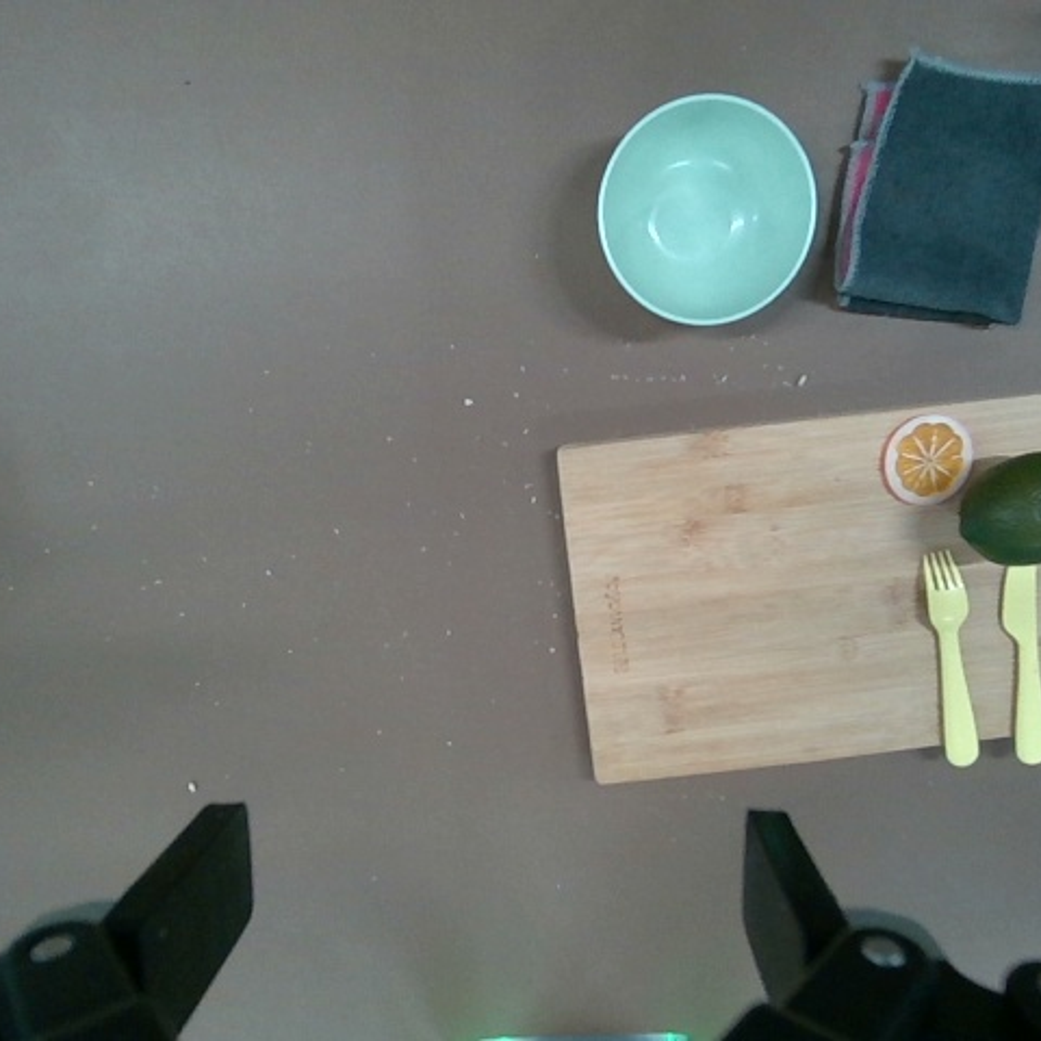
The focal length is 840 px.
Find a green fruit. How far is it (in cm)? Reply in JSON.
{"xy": [1039, 504], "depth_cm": 48.0}
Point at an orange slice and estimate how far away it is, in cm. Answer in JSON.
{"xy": [929, 454], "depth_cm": 52.6}
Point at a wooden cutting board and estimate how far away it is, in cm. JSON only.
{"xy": [744, 558], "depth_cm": 54.5}
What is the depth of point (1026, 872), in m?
0.618
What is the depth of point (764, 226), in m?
0.484
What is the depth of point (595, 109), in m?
0.493
